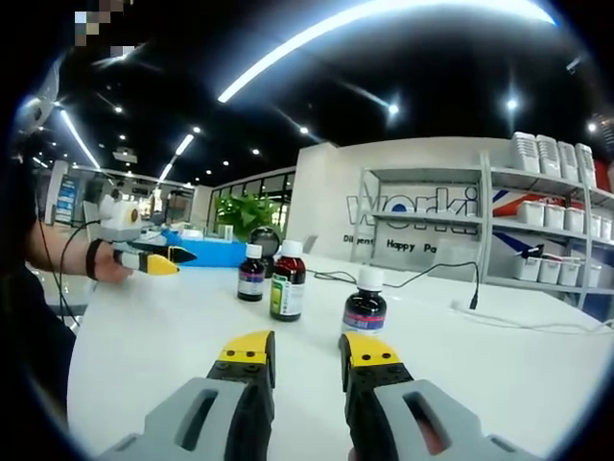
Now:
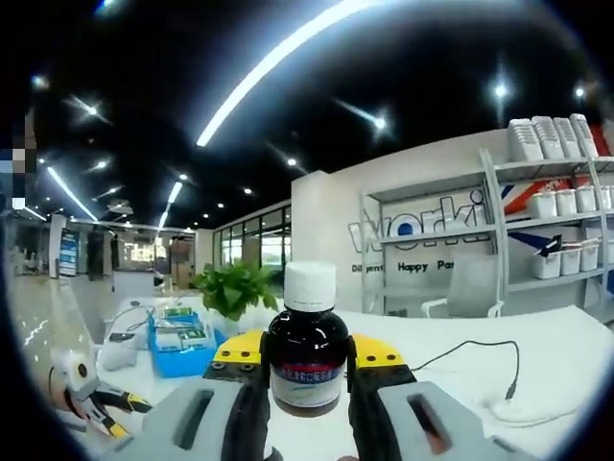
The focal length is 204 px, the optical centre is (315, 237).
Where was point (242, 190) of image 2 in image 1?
[250, 151]
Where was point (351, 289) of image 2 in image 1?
[341, 255]
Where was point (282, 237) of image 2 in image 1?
[280, 204]
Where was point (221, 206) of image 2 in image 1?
[226, 163]
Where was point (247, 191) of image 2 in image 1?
[256, 152]
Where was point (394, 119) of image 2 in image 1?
[406, 108]
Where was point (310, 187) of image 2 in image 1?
[316, 158]
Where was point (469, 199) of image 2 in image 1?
[464, 194]
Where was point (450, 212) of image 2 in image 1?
[444, 202]
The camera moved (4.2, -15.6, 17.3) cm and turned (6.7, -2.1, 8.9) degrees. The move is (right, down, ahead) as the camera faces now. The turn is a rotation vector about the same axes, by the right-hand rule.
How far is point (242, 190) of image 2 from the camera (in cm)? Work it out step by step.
In image 1: (250, 151)
Lens distortion: too large to triangulate
Estimated depth ≈ 432.1 cm
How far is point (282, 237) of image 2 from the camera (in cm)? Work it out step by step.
In image 1: (280, 204)
Lens distortion: small
With the camera's turn undone = (280, 204) rotated by (-6.7, 2.1, -8.9) degrees = (285, 233)
Shift in y = 233 - 237 = -4 px, too small to triangulate
Estimated depth ≈ 463.7 cm
